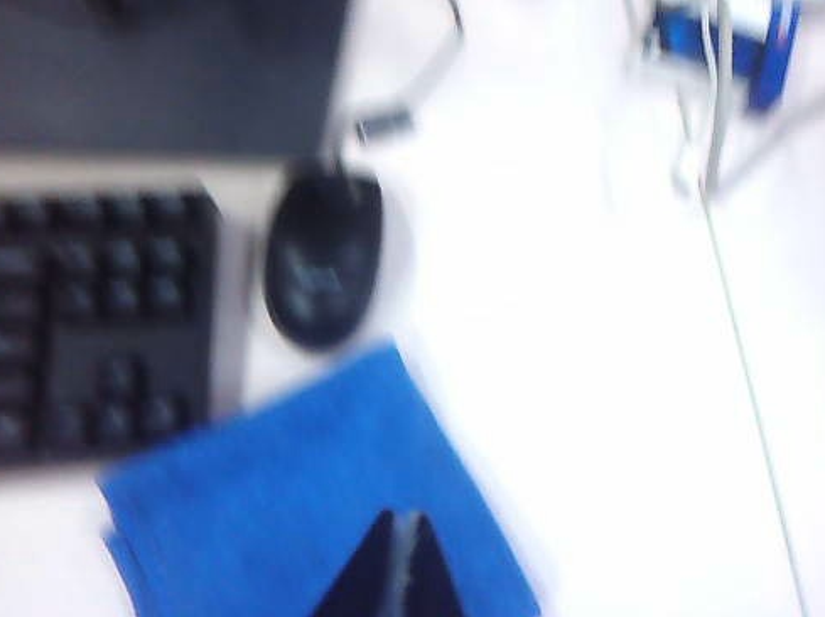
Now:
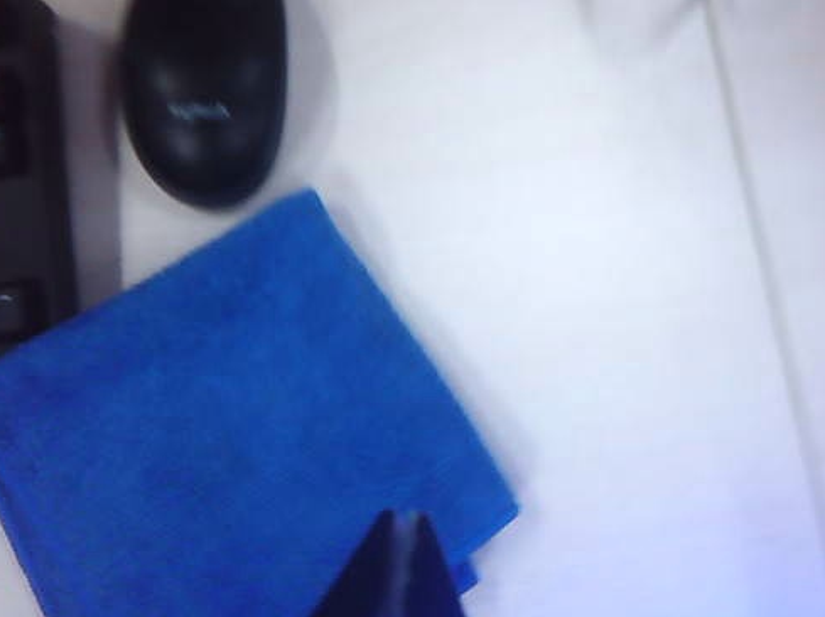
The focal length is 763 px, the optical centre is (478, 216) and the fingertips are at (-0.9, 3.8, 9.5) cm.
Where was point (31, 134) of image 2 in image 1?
[196, 291]
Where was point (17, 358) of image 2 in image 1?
[158, 455]
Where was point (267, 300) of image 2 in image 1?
[350, 425]
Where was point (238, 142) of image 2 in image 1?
[342, 306]
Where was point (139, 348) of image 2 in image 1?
[248, 455]
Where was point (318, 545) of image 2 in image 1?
out of view
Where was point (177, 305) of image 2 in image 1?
[282, 425]
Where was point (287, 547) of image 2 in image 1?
out of view
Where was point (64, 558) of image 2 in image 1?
out of view
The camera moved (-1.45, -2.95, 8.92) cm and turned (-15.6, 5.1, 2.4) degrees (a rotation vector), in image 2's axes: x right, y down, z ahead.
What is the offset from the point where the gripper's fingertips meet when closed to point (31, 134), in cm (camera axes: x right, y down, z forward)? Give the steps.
Same point in image 1: (196, 291)
Lens distortion: small
With the camera's turn undone = (196, 291) rotated by (15.6, -5.1, -2.4) degrees = (112, 94)
Parallax in x = 112 - 31 = 81 px
Pixels from centre = 112 - 478 = -366 px
Depth = (focal length * move right - pixels from centre * move ahead) / parallax = (763 * (-1.45) - (-366) * 8.92) / 81 = (-1106.35 - (-3264.72)) / 81 = 2158.37 / 81 = 26.6 cm
Right of the camera = (x - centre x) * depth / focal length = (31 - 478) * 26.6 / 763 = -15.6 cm
Down from the camera = (y - centre y) * depth / focal length = (134 - 216) * 26.6 / 763 = -2.9 cm
From the fingertips = (right, down, depth) - fingertips = (-15.6, -2.9, 26.6) - (-0.9, 3.8, 9.5) = (-14.7, -6.7, 17.1) cm
Between the fingers? no
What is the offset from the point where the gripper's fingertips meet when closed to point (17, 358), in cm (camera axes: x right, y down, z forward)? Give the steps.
Same point in image 1: (158, 455)
Lens distortion: small
With the camera's turn undone = (158, 455) rotated by (15.6, -5.1, -2.4) degrees = (99, 259)
Parallax in y = 259 - 358 = -99 px
Pixels from centre = 259 - 216 = 43 px
Depth = (focal length * move down - pixels from centre * move ahead) / parallax = (763 * (-2.95) - 43 * 8.92) / (-99) = (-2250.85 - 383.56) / (-99) = -2634.41 / (-99) = 26.6 cm
Right of the camera ≈ -15.9 cm
Down from the camera ≈ 4.9 cm
From the fingertips = (right, down, depth) - fingertips = (-15.9, 4.9, 26.6) - (-0.9, 3.8, 9.5) = (-15.0, 1.1, 17.1) cm
Between the fingers? no
